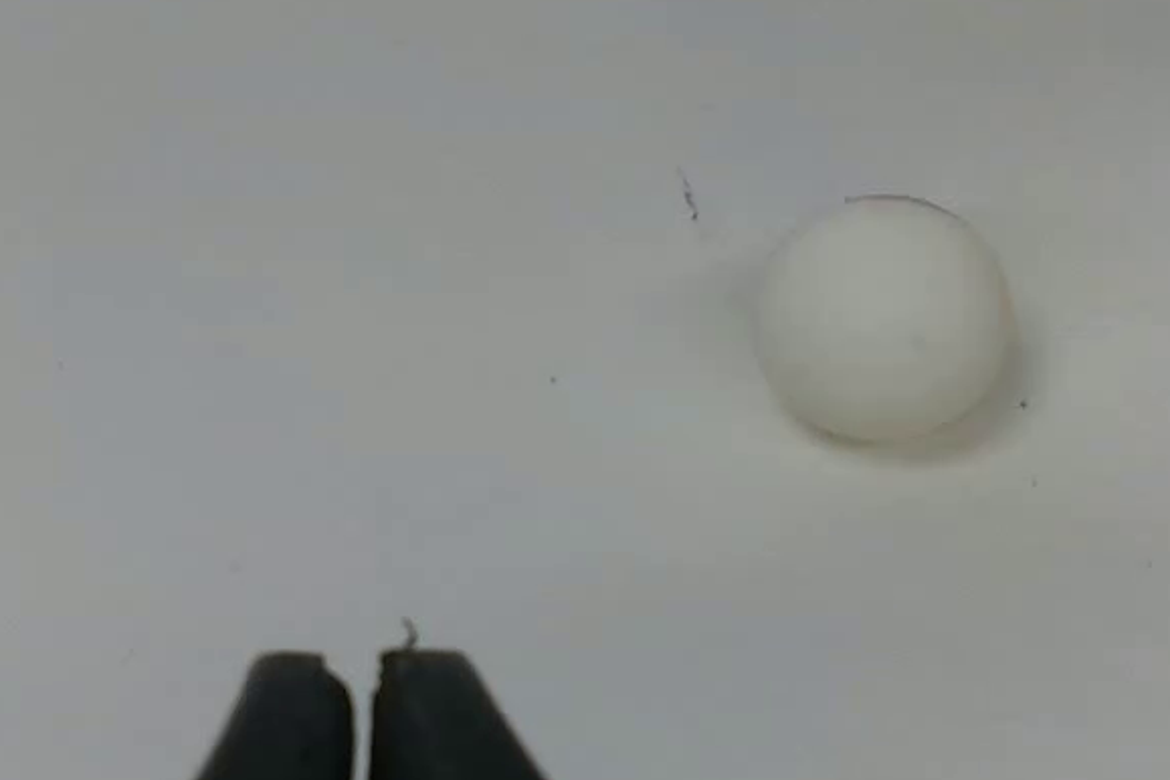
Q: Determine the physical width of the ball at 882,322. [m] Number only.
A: 0.040
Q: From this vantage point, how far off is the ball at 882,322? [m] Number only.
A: 0.289
